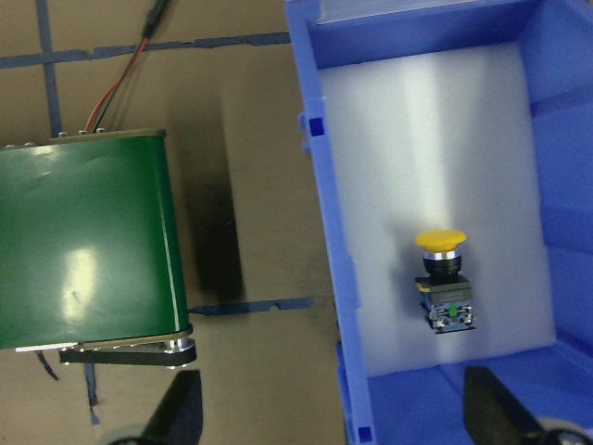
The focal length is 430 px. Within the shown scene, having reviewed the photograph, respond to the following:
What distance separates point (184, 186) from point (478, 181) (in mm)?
259

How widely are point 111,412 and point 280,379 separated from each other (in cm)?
16.4

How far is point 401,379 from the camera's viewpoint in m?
0.37

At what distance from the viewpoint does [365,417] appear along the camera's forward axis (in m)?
0.26

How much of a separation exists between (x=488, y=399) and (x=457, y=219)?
268 millimetres

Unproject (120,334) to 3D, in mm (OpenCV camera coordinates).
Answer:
(-135, 85, 327)

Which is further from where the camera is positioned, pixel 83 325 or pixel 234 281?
pixel 234 281

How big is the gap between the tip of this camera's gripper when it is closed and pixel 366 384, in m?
0.11

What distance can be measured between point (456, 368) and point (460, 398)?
40 millimetres

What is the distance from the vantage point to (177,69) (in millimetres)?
379

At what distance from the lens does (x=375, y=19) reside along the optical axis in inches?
12.50

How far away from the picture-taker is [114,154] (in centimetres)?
32.0

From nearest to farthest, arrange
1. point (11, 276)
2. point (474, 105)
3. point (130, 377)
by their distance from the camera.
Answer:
point (11, 276)
point (474, 105)
point (130, 377)

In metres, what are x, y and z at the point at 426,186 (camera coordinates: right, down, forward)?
(0.111, -0.031, 0.373)

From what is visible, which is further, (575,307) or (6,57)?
(6,57)

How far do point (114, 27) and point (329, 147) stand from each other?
0.25 m

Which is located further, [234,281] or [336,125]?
[234,281]

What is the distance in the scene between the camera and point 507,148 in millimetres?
370

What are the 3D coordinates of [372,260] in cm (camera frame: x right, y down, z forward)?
(6.4, 3.4, 37.7)

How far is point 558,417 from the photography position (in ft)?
0.99

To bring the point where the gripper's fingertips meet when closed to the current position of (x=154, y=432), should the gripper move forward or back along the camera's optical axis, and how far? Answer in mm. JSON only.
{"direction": "back", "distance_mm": 50}

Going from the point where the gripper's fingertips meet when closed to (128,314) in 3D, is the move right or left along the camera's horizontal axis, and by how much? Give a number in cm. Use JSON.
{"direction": "left", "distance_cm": 14.1}

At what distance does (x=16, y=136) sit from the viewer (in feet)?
1.26

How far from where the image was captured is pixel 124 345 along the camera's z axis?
32.9 cm

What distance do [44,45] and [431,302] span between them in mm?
397

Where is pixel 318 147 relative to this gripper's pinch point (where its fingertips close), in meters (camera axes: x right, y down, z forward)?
(0.000, -0.101, 0.093)

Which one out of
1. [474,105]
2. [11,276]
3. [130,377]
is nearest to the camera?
[11,276]
